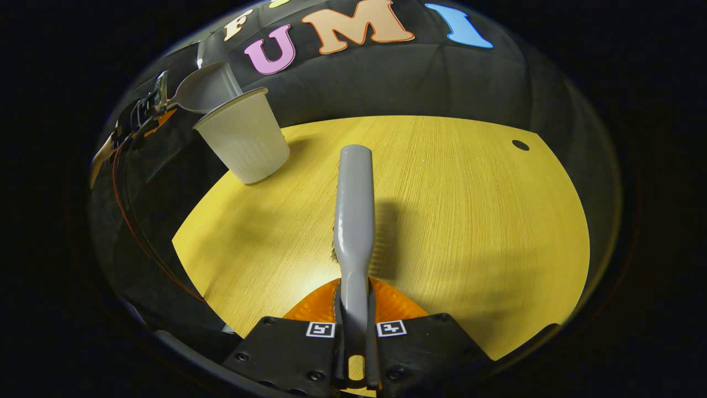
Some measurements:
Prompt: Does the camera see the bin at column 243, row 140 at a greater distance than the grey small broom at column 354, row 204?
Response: yep

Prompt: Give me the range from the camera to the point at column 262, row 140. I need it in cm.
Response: Around 30.4cm.

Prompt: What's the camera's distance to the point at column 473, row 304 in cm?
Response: 12.5cm or so.

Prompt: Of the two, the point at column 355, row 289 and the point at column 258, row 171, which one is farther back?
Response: The point at column 258, row 171 lies farther out.

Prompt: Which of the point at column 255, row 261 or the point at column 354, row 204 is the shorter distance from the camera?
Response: The point at column 354, row 204, I think.

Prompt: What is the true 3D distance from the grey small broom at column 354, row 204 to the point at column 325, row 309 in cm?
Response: Around 8.8cm.

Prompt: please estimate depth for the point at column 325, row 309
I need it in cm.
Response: Its depth is about 9.0cm.

